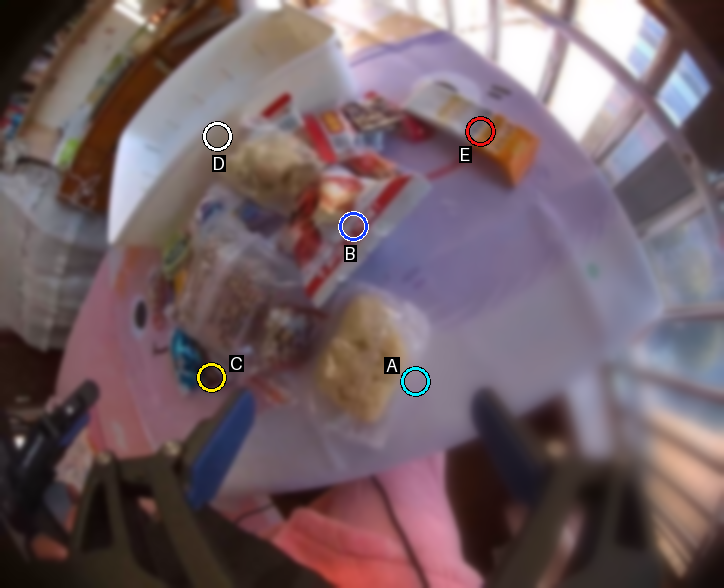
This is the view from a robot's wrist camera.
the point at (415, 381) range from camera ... 20.3 centimetres.
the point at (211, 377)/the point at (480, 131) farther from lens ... The point at (211, 377).
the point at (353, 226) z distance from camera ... 15.4 centimetres.
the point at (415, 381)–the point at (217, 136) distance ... 25.7 centimetres.
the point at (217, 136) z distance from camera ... 17.2 centimetres.
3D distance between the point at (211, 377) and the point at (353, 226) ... 20.7 centimetres.
